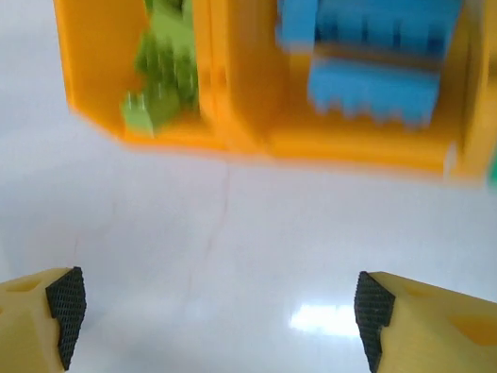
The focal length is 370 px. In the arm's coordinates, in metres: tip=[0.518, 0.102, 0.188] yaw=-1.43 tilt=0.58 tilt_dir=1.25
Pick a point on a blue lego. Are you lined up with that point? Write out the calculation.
Blue lego: pixel (350, 85)
Going straight down, the gripper lands at: (342, 170)
Error right in the picture ≈ 0.001 m
Error up in the picture ≈ 0.046 m
Picture right, in the arm's axes = (cos(yaw), sin(yaw)) = (cos(-1.43), sin(-1.43)) = (0.140, -0.990)
Picture up, in the arm's axes = (-sin(yaw), cos(yaw)) = (0.990, 0.140)
Move = error right · picture right + error up · picture up = 0.001 · (0.140, -0.990) + 0.046 · (0.990, 0.140) = (0.046, 0.005) m
Target = tip + move = (0.518, 0.102) + (0.046, 0.005) = (0.564, 0.107) m
Distance to move = √(0.046² + 0.005²) = 0.046 m
Lined up (within 0.02 m)? 0.046 ≥ 0.02, so no
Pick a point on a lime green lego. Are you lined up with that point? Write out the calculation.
Lime green lego: pixel (148, 110)
Going straight down, the gripper lands at: (342, 170)
Error right in the picture ≈ -0.125 m
Error up in the picture ≈ 0.028 m
Picture right, in the arm's axes = (cos(yaw), sin(yaw)) = (cos(-1.43), sin(-1.43)) = (0.140, -0.990)
Picture up, in the arm's axes = (-sin(yaw), cos(yaw)) = (0.990, 0.140)
Move = error right · picture right + error up · picture up = -0.125 · (0.140, -0.990) + 0.028 · (0.990, 0.140) = (0.010, 0.128) m
Target = tip + move = (0.518, 0.102) + (0.010, 0.128) = (0.528, 0.230) m
Distance to move = √(0.010² + 0.128²) = 0.128 m
Lined up (within 0.02 m)? 0.128 ≥ 0.02, so no
